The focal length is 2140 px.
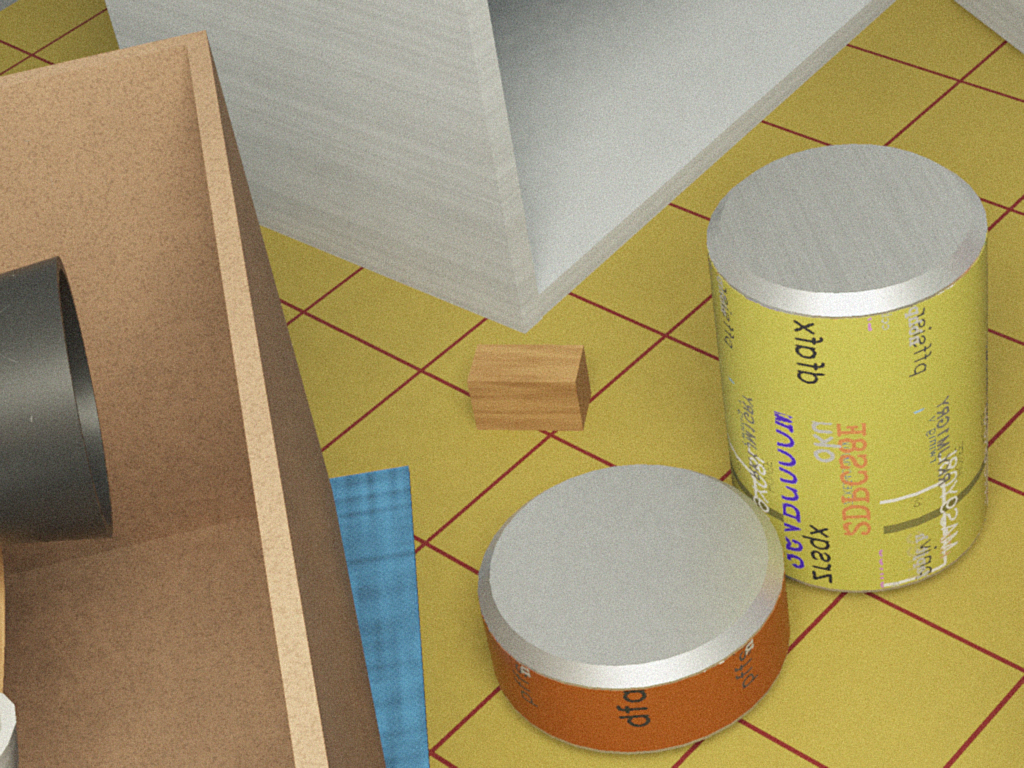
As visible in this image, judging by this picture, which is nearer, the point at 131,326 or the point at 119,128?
the point at 119,128

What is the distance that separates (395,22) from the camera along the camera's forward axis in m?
0.671

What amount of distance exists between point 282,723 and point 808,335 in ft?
0.605

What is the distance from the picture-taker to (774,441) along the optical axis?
584mm

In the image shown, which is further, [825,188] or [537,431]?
[537,431]

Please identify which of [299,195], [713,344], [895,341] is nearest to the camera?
[895,341]

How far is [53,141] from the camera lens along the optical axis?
0.573 m

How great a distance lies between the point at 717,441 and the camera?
672mm

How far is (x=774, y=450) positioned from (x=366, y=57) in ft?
0.660

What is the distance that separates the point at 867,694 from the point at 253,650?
17.7cm

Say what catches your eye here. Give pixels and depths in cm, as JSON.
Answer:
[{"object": "can", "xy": [635, 608], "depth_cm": 57.5}]

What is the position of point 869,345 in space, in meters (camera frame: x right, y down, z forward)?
(0.092, -0.010, 0.550)

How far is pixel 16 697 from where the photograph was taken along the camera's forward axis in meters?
0.624

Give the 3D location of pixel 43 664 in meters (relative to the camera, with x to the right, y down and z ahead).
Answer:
(-0.138, 0.083, 0.633)

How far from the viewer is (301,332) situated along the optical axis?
74.5cm

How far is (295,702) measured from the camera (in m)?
0.381

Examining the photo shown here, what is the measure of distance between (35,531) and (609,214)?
315 millimetres

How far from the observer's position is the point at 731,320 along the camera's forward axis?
570 millimetres
